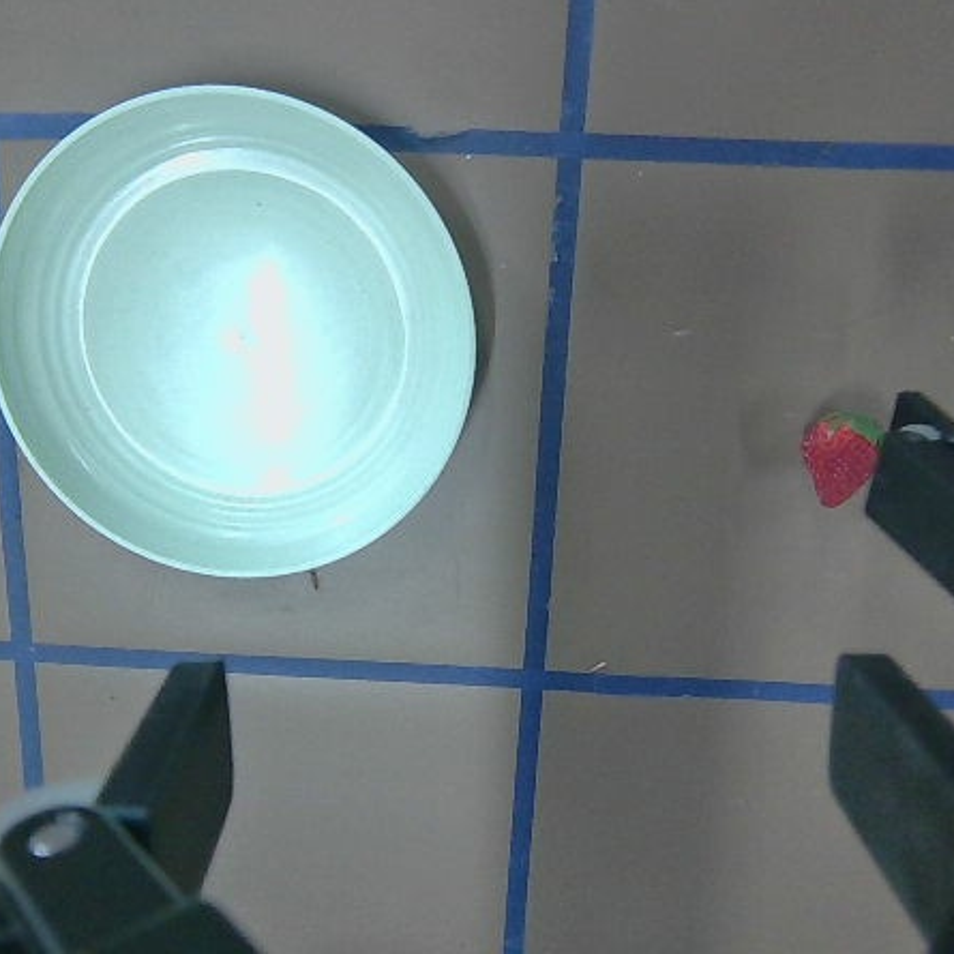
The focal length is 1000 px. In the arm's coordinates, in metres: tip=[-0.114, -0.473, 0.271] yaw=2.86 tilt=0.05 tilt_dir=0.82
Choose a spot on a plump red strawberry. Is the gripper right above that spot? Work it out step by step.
Plump red strawberry: at (841, 444)
Where the gripper would land: (512, 367)
Offset right in the image ≈ 0.131 m
Offset up in the image ≈ -0.028 m
Image right, in the arm's axes = (cos(yaw), sin(yaw)) = (cos(2.86), sin(2.86)) = (-0.961, 0.278)
Image up, in the arm's axes = (-sin(yaw), cos(yaw)) = (-0.278, -0.961)
Move = offset right × image right + offset up × image up = 0.131 × (-0.961, 0.278) + (-0.028) × (-0.278, -0.961) = (-0.118, 0.063) m
Target = tip + move = (-0.114, -0.473) + (-0.118, 0.063) = (-0.232, -0.410) m
Length of the move = √((-0.118)² + 0.063²) = 0.134 m
Lined up (within 0.02 m)? 0.134 ≥ 0.02, so no
